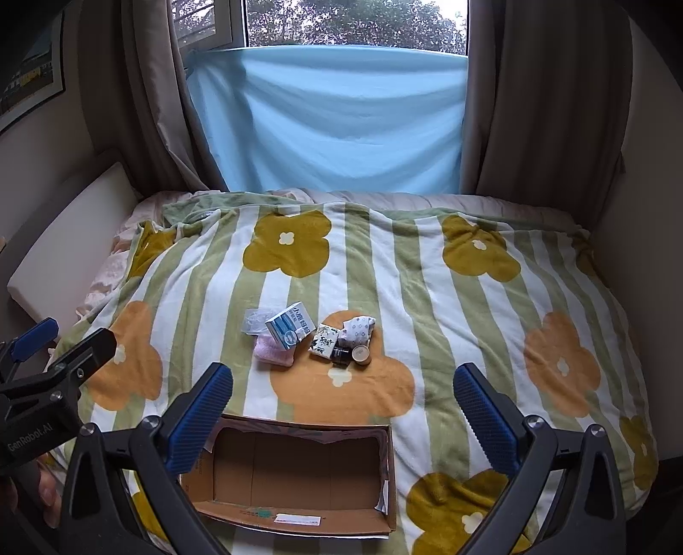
ok so the point at column 184, row 333 and the point at column 510, row 249, which one is further away from the camera in this shot
Reply in plain English.
The point at column 510, row 249 is further away.
ok so the point at column 479, row 273 and the point at column 276, row 164, which one is further away from the camera in this shot
Reply in plain English.
The point at column 276, row 164 is further away.
ok so the point at column 126, row 281 and the point at column 312, row 173, which one is further away from the camera in this shot
Reply in plain English.
The point at column 312, row 173 is further away.
What's the camera's distance to the point at column 298, row 202 (inches)? Reply in plain English.
Looks like 31.8 inches.
